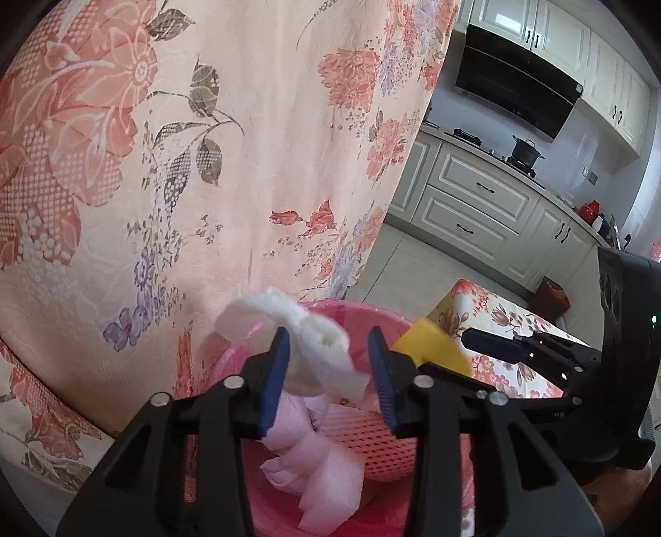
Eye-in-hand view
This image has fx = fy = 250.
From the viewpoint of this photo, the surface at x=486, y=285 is 1.58 meters away.
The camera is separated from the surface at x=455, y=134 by 1.40 meters.
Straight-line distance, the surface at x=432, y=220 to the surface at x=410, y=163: 0.42 meters.
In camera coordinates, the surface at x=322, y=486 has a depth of 0.15 meters.
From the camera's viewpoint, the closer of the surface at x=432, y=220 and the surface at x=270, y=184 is the surface at x=270, y=184.
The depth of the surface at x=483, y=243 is 1.52 meters.
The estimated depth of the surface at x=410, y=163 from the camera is 1.52 meters.
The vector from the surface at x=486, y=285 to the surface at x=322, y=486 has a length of 1.83 meters.
